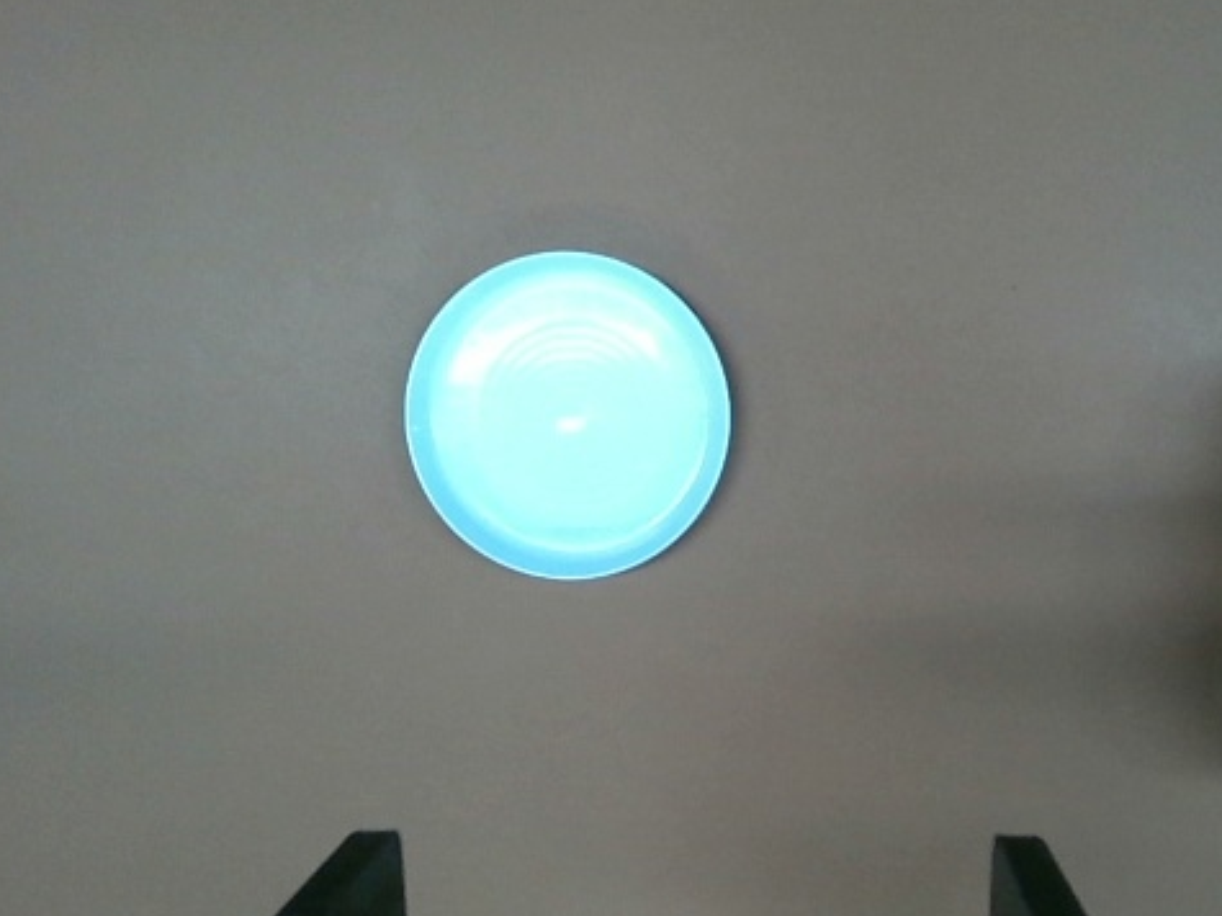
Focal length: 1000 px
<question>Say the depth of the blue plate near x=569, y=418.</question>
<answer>0.575 metres</answer>
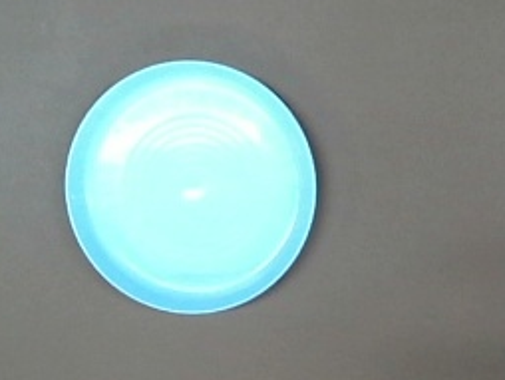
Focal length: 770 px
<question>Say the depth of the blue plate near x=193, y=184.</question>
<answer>0.575 metres</answer>
